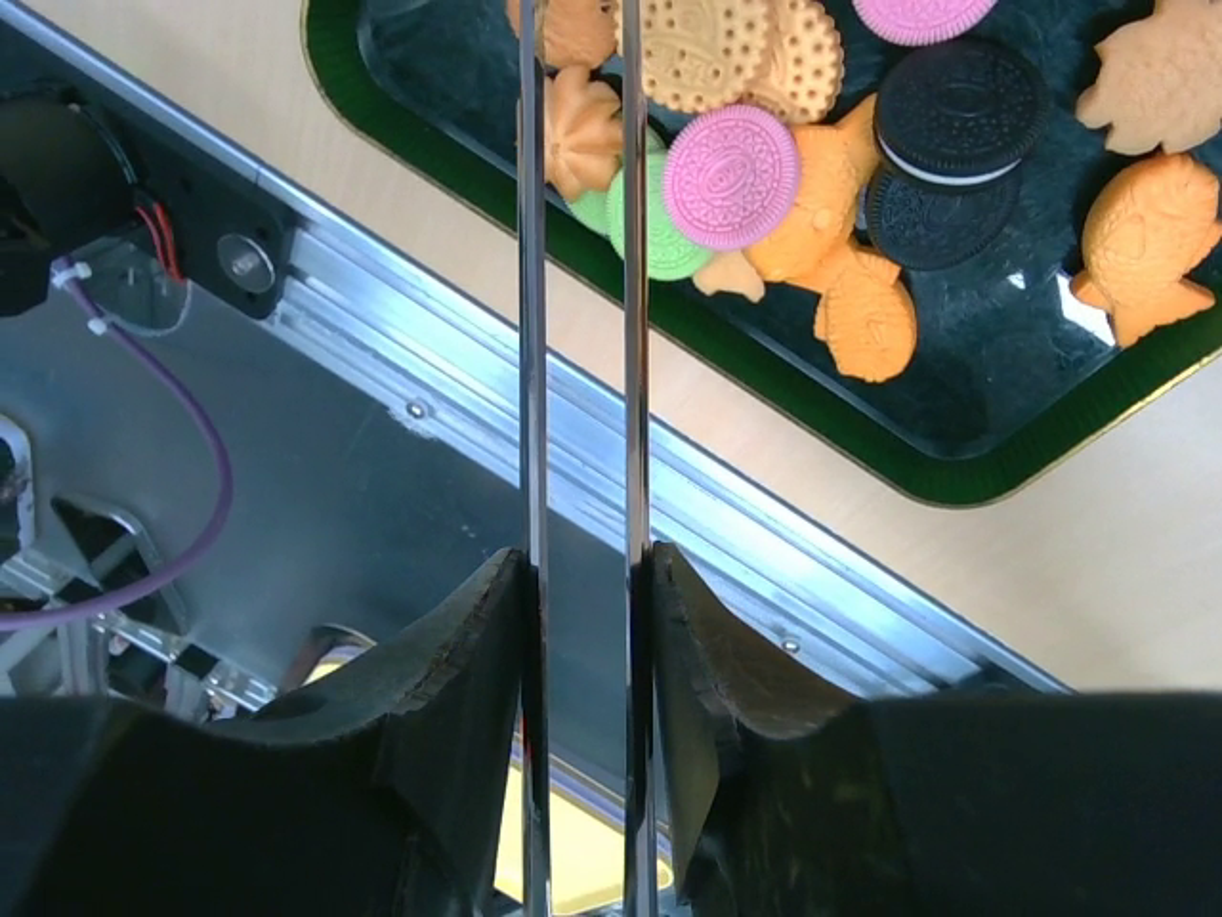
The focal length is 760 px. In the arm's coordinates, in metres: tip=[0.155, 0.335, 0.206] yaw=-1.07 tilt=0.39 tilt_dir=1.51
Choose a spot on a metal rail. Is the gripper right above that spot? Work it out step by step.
Metal rail: pixel (478, 363)
Going straight down, the gripper lands at: (743, 262)
Error right in the image ≈ -0.128 m
Error up in the image ≈ -0.079 m
Image right, in the arm's axes = (cos(yaw), sin(yaw)) = (cos(-1.07), sin(-1.07)) = (0.480, -0.877)
Image up, in the arm's axes = (-sin(yaw), cos(yaw)) = (0.877, 0.480)
Move = error right * image right + error up * image up = -0.128 * (0.480, -0.877) + (-0.079) * (0.877, 0.480) = (-0.131, 0.074) m
Goal = tip + move = (0.155, 0.335) + (-0.131, 0.074) = (0.024, 0.409) m
Distance to move = sqrt((-0.131)^2 + 0.074^2) = 0.150 m
Lined up (within 0.02 m)? 0.150 >= 0.02, so no
